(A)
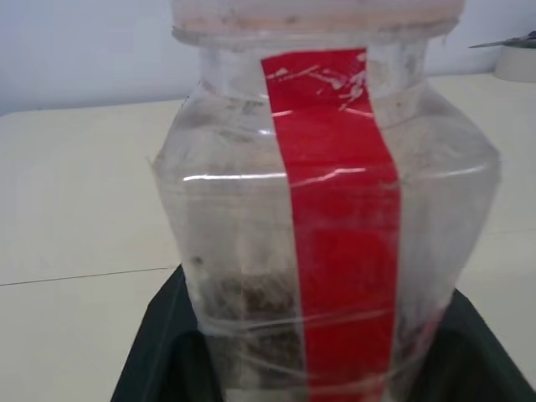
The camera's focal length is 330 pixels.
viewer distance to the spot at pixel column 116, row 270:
21.0 cm
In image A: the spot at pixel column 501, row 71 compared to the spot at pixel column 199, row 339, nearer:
the spot at pixel column 199, row 339
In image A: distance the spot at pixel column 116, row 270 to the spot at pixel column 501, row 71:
60.0 cm
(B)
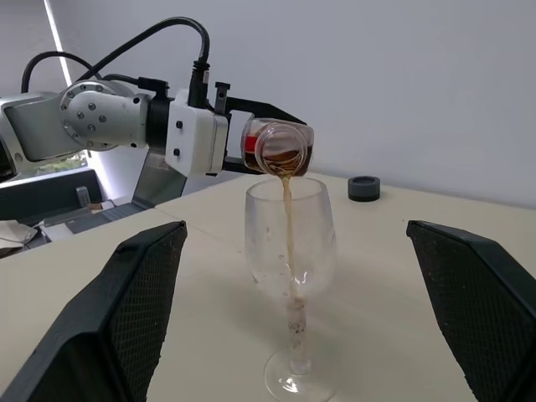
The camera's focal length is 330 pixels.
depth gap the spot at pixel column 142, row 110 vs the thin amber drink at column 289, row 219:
5.0 cm
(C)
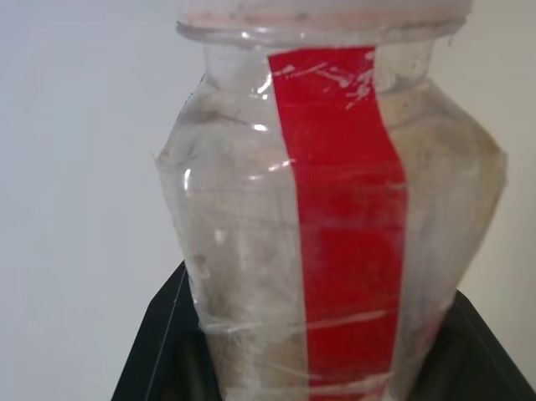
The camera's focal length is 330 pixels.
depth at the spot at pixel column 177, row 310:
6.6 cm
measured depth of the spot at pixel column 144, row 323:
6.9 cm
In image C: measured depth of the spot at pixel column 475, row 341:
6.5 cm
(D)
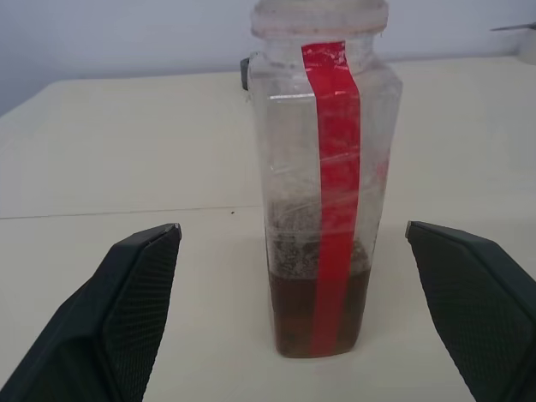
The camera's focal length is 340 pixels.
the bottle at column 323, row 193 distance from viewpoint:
11.6 cm
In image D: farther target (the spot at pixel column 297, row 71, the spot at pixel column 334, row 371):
the spot at pixel column 334, row 371
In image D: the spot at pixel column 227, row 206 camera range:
26.3 cm
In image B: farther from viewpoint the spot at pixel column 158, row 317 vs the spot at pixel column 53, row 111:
the spot at pixel column 53, row 111
